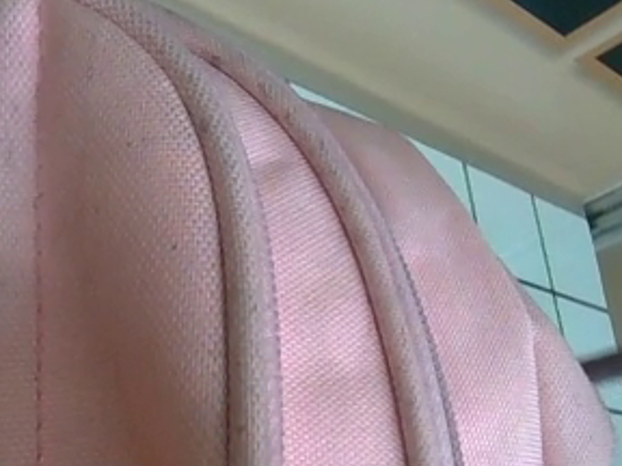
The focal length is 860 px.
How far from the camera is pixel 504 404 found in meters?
0.147

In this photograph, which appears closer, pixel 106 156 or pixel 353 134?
pixel 106 156

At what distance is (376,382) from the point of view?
0.129 m

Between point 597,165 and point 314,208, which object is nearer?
point 314,208

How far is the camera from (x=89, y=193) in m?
0.127

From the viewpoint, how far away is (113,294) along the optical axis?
121 millimetres

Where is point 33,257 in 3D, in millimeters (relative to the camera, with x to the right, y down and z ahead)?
(-44, 4, 132)

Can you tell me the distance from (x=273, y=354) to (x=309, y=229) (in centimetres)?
2.9

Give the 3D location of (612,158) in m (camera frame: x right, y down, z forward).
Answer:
(0.282, -0.068, 0.852)

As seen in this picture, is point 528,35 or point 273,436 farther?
point 528,35

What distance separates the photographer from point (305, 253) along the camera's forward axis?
0.424 ft

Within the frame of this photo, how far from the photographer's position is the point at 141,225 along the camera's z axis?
0.119 m

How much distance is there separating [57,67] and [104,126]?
0.058ft

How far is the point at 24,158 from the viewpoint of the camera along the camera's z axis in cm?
13.6

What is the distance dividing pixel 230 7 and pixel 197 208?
494 mm

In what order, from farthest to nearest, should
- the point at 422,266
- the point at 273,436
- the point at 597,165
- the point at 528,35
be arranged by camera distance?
the point at 597,165 → the point at 528,35 → the point at 422,266 → the point at 273,436

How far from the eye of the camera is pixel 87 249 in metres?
0.126

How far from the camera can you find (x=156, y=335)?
0.371 feet

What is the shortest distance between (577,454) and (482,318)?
0.030 meters

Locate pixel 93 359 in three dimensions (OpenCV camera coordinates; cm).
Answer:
(-3.2, 1.9, 12.3)

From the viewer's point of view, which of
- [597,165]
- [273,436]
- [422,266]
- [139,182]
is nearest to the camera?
[273,436]

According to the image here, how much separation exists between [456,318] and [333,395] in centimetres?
3.6

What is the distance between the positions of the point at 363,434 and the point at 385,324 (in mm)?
18
